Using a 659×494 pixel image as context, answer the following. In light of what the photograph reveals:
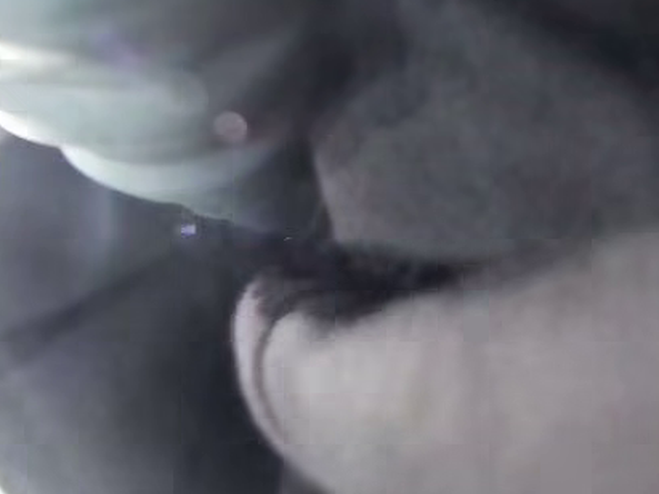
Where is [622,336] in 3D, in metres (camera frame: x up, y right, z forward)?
(-0.006, 0.019, 0.032)

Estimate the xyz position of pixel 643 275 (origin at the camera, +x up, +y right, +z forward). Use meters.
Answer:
(-0.002, 0.021, 0.033)

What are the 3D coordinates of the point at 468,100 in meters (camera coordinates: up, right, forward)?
(0.021, 0.020, 0.070)

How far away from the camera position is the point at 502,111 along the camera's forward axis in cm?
6.8

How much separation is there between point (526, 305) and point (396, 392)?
19 millimetres

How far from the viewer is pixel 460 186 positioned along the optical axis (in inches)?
2.73

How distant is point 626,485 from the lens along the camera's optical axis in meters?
0.033

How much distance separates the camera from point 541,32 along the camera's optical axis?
0.214ft

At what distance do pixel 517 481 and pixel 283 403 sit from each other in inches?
1.05

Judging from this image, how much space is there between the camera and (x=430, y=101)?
72 millimetres

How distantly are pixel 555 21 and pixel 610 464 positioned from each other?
0.054m

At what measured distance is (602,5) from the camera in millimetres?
61

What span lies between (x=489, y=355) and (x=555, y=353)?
11 millimetres

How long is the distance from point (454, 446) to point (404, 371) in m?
0.010

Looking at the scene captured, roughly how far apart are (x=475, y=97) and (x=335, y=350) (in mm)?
40

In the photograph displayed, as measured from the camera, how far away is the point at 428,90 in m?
0.072

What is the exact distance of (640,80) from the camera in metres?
0.061

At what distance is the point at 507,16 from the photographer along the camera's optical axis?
6.7cm
